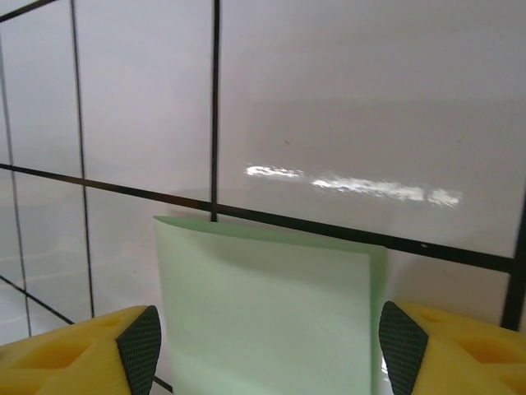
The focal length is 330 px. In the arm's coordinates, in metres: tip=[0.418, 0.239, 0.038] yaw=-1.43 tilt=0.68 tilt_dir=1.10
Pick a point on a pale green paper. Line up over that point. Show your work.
Pale green paper: at (273, 312)
Where the gripper would land: (308, 293)
Offset right in the image ~ -0.016 m
Offset up in the image ~ -0.010 m
Image right, in the arm's axes = (cos(yaw), sin(yaw)) = (cos(-1.43), sin(-1.43)) = (0.140, -0.990)
Image up, in the arm's axes = (-sin(yaw), cos(yaw)) = (0.990, 0.140)
Move = offset right * image right + offset up * image up = -0.016 * (0.140, -0.990) + (-0.010) * (0.990, 0.140) = (-0.012, 0.014) m
Target = tip + move = (0.418, 0.239) + (-0.012, 0.014) = (0.406, 0.253) m
Distance to move = sqrt((-0.012)**2 + 0.014**2) = 0.018 m
Lined up already (within 0.02 m)? 0.018 < 0.02, so yes
